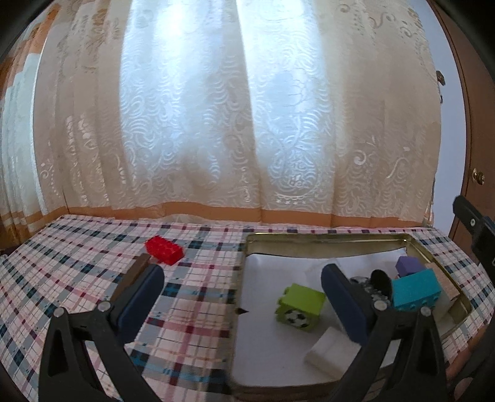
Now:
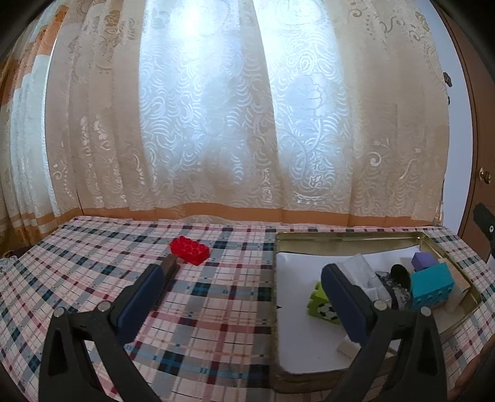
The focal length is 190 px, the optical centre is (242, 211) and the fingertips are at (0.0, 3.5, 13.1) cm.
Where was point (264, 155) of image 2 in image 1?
[241, 153]
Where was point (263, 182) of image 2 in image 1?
[240, 181]
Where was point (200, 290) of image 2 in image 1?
[170, 290]
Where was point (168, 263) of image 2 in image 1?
[141, 262]
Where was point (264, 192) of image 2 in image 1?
[242, 191]
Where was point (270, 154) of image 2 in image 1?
[246, 152]
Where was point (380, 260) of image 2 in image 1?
[360, 264]
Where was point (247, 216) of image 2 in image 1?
[225, 215]
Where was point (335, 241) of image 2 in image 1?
[314, 243]
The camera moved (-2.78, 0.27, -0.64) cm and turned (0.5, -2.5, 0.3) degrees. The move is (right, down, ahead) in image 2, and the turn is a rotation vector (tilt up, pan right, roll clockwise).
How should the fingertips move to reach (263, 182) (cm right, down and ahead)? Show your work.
Match in image 1: (240, 181)
Lens distortion: small
Without the rotation = (240, 181) rotated by (-0.5, 2.5, -0.3) degrees = (248, 183)
Parallax in x = 248 - 263 = -15 px
Pixels from centre = 248 - 242 = 6 px
Depth = (focal length · move right - pixels from centre · move ahead) / parallax = (190 · (-2.78) - 6 · (-0.64)) / (-15) = (-528.2 - (-3.84)) / (-15) = -524.36 / (-15) = 35.0 cm
Right of the camera ≈ 4.0 cm
Down from the camera ≈ -5.5 cm
From the fingertips = (right, down, depth) - fingertips = (4.0, -5.5, 35.0) - (0.0, 3.5, 13.1) = (4.0, -9.0, 21.9) cm
Between the fingers? no
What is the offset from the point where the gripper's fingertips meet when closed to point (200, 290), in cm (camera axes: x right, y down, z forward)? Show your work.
Match in image 1: (170, 290)
Lens distortion: too large to triangulate
Estimated depth ≈ 22.5 cm
Right of the camera ≈ -5.4 cm
Down from the camera ≈ 10.1 cm
From the fingertips = (right, down, depth) - fingertips = (-5.4, 10.1, 22.5) - (0.0, 3.5, 13.1) = (-5.4, 6.6, 9.4) cm
Between the fingers? no
